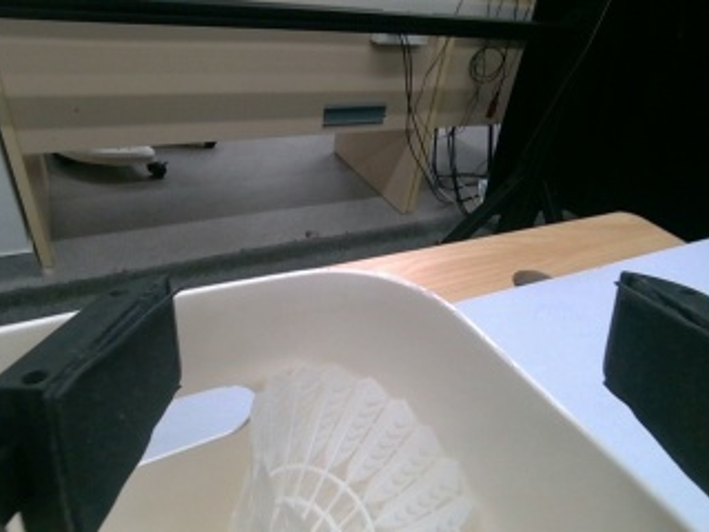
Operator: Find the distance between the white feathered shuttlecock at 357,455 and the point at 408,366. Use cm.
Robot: 3.6
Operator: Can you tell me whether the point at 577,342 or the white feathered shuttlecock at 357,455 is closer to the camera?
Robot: white feathered shuttlecock at 357,455
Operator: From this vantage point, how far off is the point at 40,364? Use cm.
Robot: 6.0
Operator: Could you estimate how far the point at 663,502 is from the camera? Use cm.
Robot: 8.1
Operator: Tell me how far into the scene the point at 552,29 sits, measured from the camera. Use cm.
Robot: 118.7
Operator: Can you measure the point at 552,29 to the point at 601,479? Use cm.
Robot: 132.6
